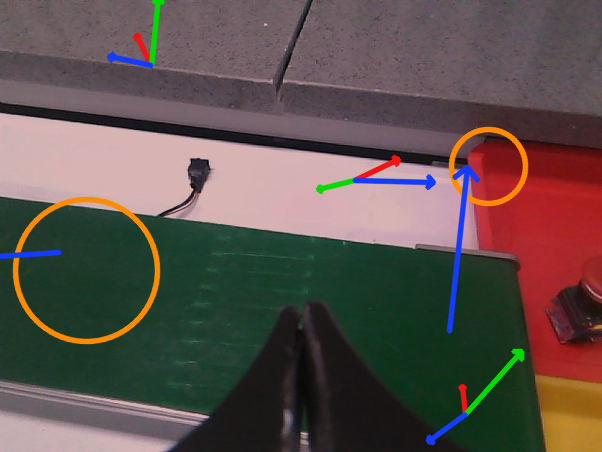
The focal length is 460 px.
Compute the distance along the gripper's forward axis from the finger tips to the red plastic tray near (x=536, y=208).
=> Roughly 357 millimeters.
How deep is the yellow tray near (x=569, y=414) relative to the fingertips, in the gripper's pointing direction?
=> 176 millimeters forward.
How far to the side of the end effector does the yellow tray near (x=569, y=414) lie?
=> It comes to 197 millimeters to the right.
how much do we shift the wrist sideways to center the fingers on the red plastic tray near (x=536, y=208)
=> Around 240 millimeters to the right.
